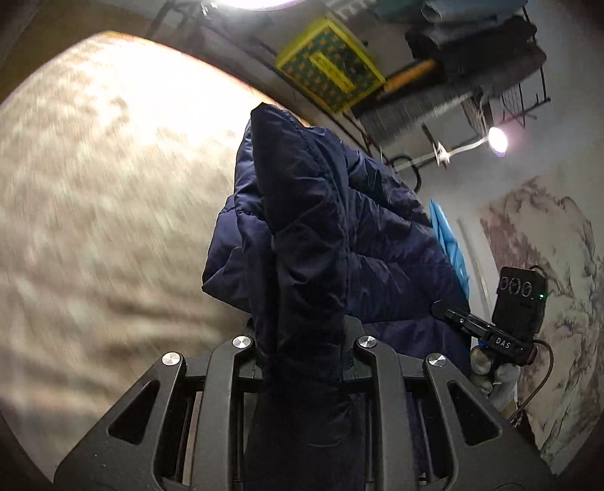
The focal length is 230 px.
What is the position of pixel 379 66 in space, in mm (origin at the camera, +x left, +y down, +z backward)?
(-351, -788, -798)

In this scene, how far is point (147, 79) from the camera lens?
0.552 ft

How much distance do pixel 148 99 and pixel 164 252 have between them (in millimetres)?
162

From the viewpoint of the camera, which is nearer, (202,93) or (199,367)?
(199,367)

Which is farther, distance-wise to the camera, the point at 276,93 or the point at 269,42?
the point at 276,93

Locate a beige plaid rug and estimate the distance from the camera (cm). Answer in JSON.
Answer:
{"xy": [113, 226], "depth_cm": 11.8}

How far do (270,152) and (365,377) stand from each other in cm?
7.8

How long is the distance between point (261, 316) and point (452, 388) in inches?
2.69

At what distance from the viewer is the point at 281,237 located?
7.4 cm

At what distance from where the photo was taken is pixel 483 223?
1.143 metres

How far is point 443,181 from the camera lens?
1456mm

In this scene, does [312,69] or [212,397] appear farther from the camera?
[312,69]

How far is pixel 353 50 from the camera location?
60.4cm

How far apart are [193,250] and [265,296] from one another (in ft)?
0.349

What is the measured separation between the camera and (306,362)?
0.225ft

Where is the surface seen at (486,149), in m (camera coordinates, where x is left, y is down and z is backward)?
(-1.349, -0.667, -1.220)

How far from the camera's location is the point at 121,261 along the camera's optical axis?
11.6cm

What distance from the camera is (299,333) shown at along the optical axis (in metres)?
0.070
